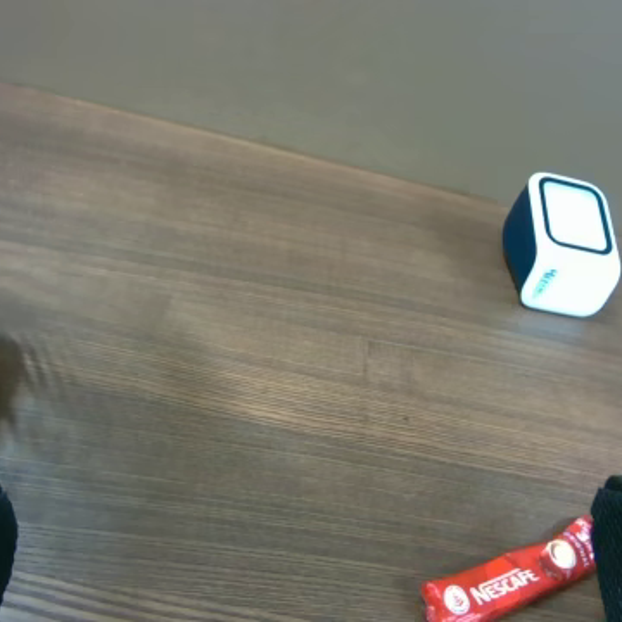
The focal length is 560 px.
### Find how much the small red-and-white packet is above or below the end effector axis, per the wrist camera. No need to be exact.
The small red-and-white packet is 22cm down.

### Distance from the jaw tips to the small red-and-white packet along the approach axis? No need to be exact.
15cm or so.

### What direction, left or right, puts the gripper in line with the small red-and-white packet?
The small red-and-white packet? right.

